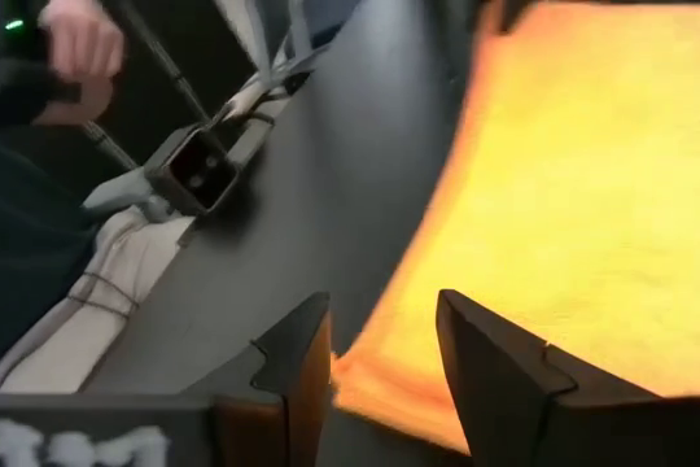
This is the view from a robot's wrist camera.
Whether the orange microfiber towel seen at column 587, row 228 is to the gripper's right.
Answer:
Yep
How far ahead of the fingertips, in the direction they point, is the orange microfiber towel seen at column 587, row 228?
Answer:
51 millimetres
